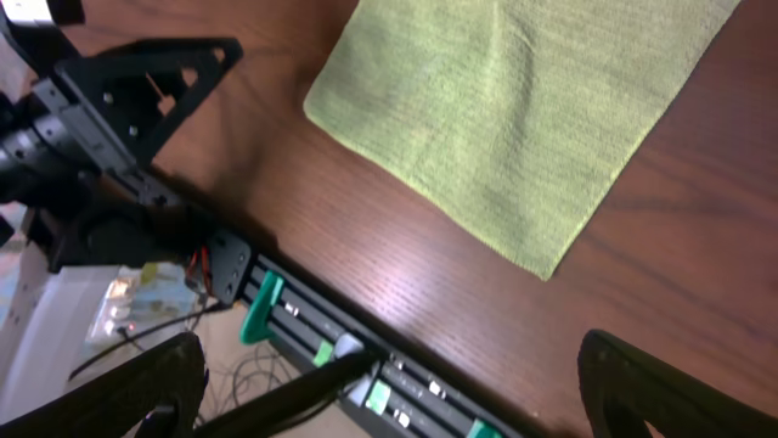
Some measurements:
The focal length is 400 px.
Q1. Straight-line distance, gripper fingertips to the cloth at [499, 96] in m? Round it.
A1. 0.28 m

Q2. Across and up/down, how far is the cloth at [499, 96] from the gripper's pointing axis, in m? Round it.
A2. right: 0.09 m / up: 0.03 m

